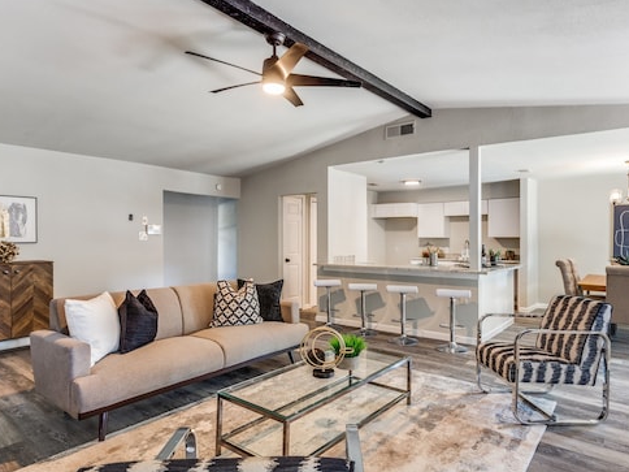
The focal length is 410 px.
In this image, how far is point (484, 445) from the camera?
2.54 m

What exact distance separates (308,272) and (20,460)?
18.8 feet

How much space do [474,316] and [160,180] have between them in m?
5.05

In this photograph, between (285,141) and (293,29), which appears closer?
(293,29)

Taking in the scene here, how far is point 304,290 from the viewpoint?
7.86m

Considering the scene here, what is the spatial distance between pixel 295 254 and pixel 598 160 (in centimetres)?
494

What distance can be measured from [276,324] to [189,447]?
7.74ft

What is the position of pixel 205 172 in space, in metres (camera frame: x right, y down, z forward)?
(-1.84, -1.08, 7.12)

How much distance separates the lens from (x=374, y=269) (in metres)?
5.79

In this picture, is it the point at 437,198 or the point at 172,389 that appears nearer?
the point at 172,389

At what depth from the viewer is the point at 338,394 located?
2486 mm

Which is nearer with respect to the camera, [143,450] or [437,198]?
[143,450]

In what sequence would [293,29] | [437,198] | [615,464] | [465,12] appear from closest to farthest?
[615,464] → [465,12] → [293,29] → [437,198]

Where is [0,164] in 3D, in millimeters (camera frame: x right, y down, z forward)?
(-3665, -828, 5018)

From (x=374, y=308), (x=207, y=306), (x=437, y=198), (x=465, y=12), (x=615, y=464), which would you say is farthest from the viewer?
(x=437, y=198)

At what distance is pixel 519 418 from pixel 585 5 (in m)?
2.74

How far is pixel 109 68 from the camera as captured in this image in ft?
12.1

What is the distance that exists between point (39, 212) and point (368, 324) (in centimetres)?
453

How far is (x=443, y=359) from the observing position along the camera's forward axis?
14.2ft

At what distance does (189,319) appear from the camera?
3934mm

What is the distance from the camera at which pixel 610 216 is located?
6.58 meters

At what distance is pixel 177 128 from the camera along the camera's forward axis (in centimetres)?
513

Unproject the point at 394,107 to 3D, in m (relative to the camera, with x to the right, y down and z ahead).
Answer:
(1.03, -1.64, 5.25)
